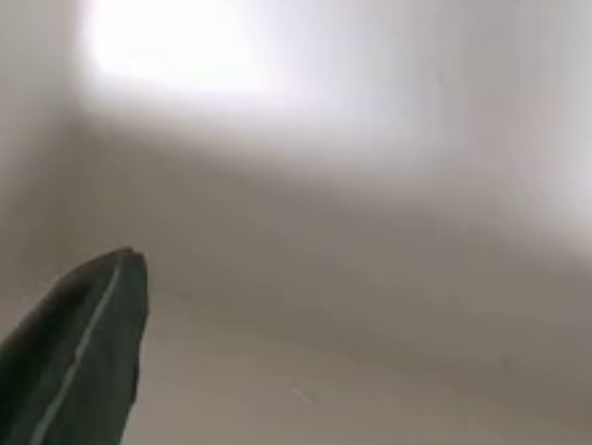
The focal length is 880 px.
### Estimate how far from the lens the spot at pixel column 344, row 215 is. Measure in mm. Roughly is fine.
roughly 337 millimetres

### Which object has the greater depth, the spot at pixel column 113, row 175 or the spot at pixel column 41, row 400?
the spot at pixel column 113, row 175

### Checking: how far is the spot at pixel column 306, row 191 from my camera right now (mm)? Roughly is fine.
roughly 338 millimetres

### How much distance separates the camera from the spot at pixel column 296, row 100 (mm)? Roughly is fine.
roughly 328 millimetres

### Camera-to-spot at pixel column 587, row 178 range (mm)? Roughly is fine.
roughly 308 millimetres

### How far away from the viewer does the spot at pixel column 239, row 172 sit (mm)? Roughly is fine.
roughly 343 millimetres

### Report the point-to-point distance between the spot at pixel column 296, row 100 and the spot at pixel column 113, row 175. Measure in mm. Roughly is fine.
roughly 80 millimetres

